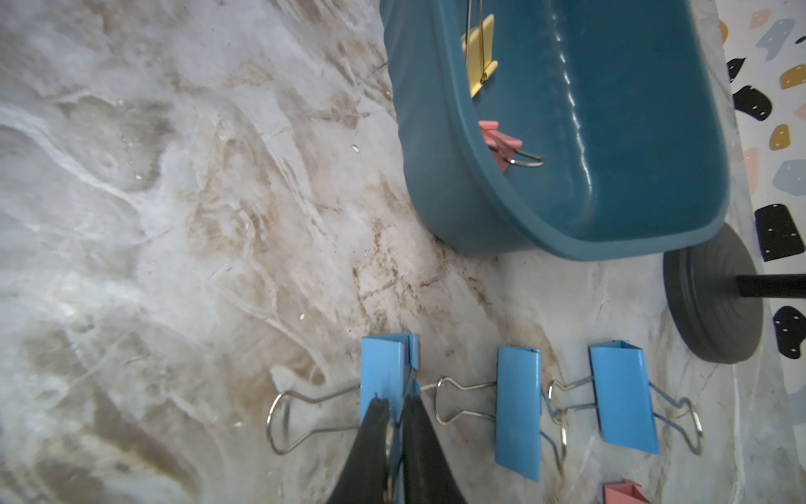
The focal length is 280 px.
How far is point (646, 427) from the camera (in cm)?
15.3
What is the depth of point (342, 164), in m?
0.13
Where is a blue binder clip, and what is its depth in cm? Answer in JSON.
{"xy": [619, 379], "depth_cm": 16.2}
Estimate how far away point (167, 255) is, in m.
0.10
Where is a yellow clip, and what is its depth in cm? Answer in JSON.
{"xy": [482, 65], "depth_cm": 16.0}
